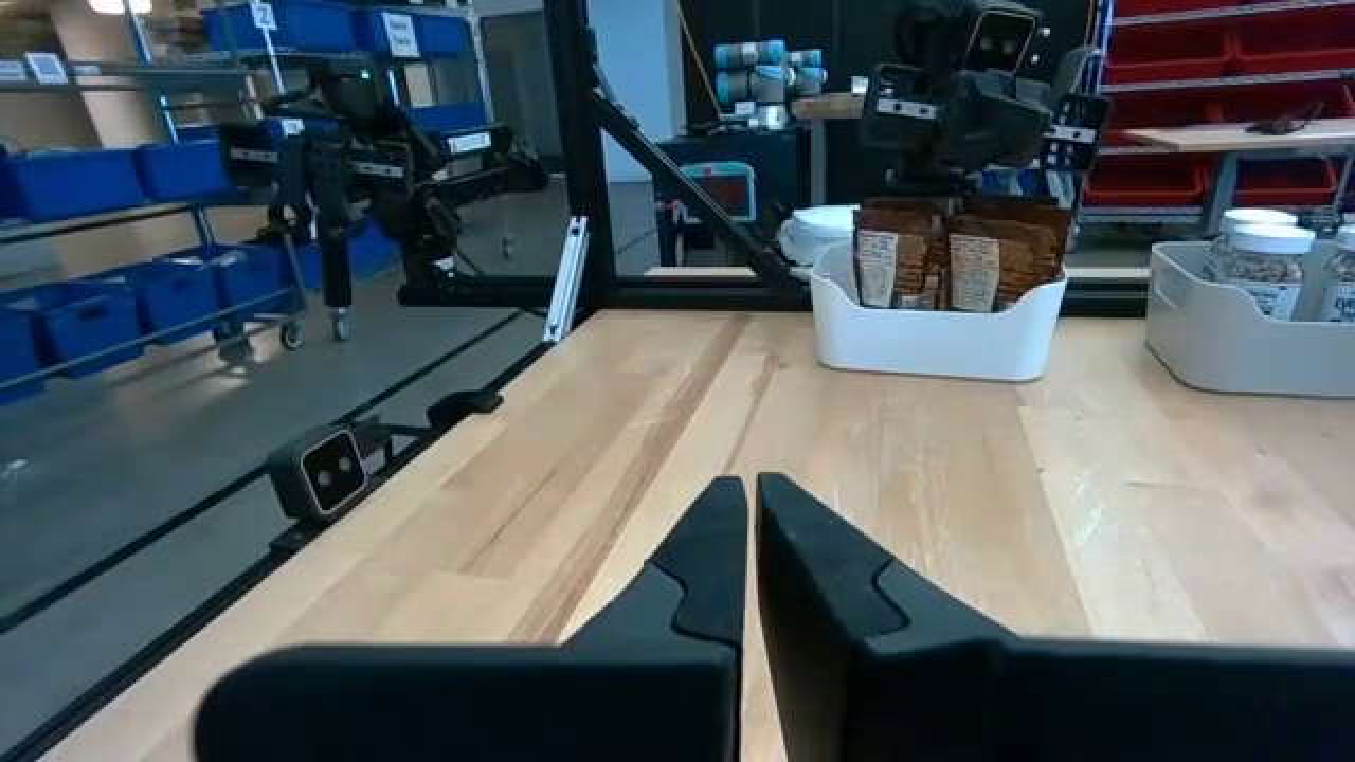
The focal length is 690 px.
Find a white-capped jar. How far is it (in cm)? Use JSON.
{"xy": [1339, 295], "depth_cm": 47.0}
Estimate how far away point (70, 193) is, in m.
2.529
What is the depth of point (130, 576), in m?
1.806
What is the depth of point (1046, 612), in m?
0.312
